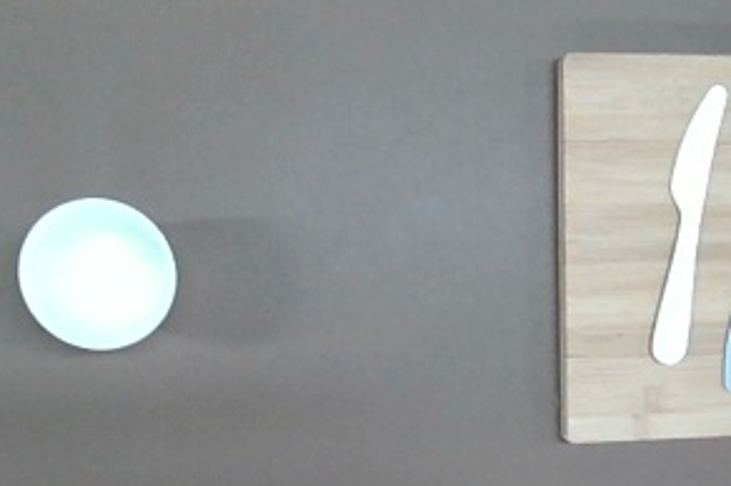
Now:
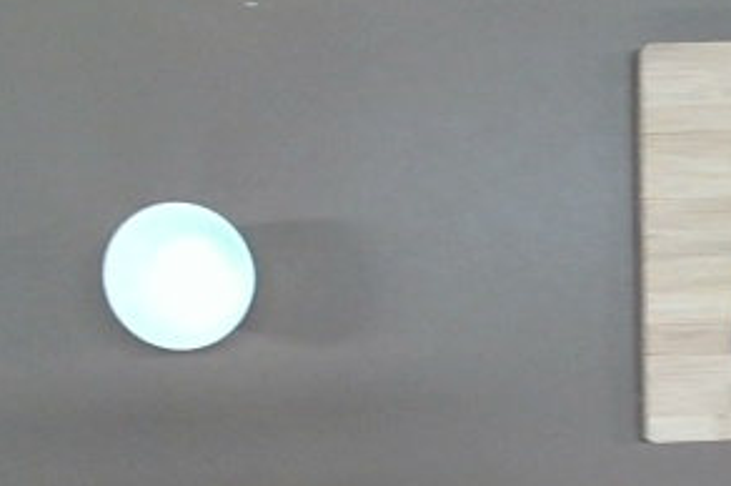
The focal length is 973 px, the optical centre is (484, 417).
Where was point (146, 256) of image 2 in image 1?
[63, 254]
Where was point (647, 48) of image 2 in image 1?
[567, 57]
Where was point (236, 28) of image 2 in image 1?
[155, 22]
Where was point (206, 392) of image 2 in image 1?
[122, 392]
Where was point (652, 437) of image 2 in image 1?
[571, 437]
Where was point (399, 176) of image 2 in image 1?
[322, 177]
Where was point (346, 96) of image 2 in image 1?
[269, 95]
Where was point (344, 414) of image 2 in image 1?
[265, 415]
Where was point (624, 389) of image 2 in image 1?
[544, 390]
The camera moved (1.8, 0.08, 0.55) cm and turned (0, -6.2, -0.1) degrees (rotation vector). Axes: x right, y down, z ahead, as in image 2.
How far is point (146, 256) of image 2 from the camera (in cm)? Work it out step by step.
Same point in image 1: (63, 254)
Lens distortion: small
Corrected for the turn = (63, 254) rotated by (0, 6.2, 0.1) degrees = (183, 260)
Parallax in x = 183 − 146 = 37 px
Pixels from centre = 183 − 484 = -301 px
Depth = (focal length × move right − pixels from centre × move ahead) / parallax = (973 × 1.8 − (-301) × 0.55) / 37 = (1751.4 − (-165.55)) / 37 = 1916.95 / 37 = 51.8 cm
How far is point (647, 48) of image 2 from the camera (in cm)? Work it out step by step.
Same point in image 1: (567, 57)
Lens distortion: small
Corrected for the turn = (567, 57) rotated by (0, 6.2, 0.1) degrees = (675, 52)
Parallax in x = 675 − 647 = 28 px
Pixels from centre = 675 − 484 = 191 px
Depth = (focal length × move right − pixels from centre × move ahead) / parallax = (973 × 1.8 − 191 × 0.55) / 28 = (1751.4 − 105.05) / 28 = 1646.35 / 28 = 58.8 cm
